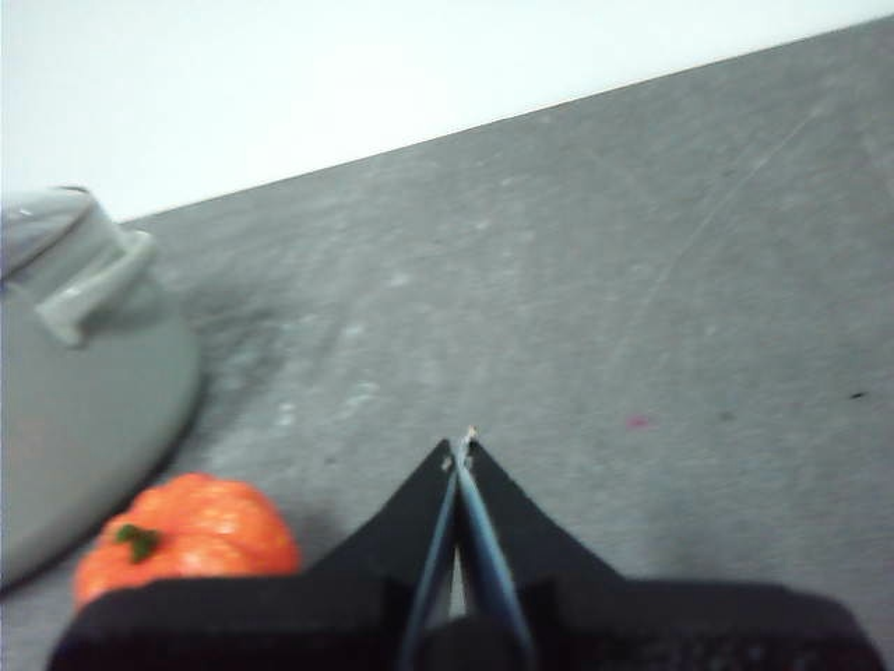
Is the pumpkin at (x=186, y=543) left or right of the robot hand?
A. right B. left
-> B.
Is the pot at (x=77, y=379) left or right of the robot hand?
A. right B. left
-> B.
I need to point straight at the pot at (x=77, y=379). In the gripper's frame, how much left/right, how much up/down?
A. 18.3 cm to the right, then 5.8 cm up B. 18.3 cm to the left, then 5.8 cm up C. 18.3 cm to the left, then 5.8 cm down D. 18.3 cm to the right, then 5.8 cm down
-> C.
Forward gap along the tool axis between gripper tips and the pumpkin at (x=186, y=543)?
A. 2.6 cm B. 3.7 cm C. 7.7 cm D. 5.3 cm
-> C.
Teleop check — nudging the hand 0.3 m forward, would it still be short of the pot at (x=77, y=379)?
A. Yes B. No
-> B.
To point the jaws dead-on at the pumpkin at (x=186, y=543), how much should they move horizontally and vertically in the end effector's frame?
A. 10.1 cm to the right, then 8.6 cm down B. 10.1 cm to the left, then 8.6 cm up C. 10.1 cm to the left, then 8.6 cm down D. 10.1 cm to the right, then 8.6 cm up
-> C.
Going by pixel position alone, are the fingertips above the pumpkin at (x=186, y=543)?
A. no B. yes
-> B.
